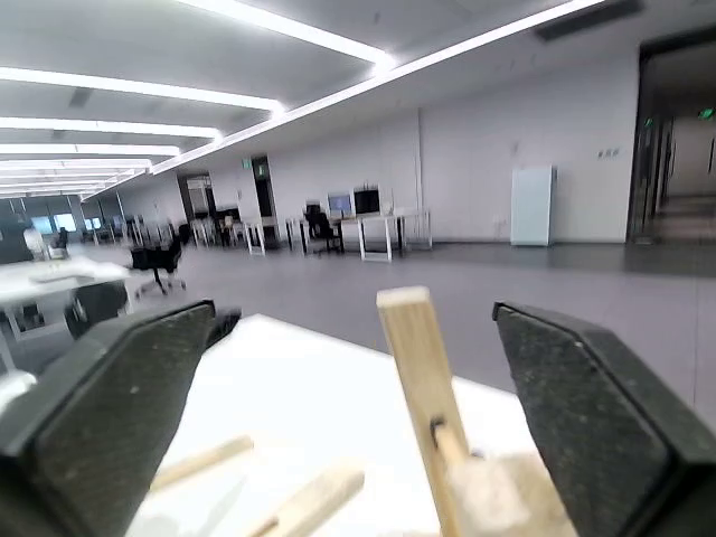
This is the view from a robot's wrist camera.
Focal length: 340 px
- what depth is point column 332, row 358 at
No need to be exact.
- ~0.62 meters.
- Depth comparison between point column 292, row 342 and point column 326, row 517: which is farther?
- Point column 292, row 342.
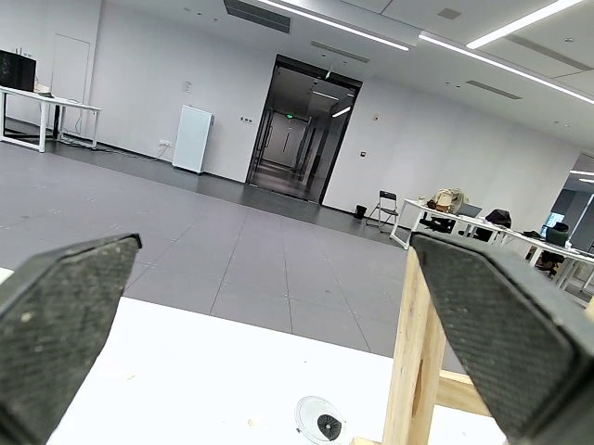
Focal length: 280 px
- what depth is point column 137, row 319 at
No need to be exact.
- ~0.38 meters.
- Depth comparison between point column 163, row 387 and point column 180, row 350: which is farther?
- Point column 180, row 350.
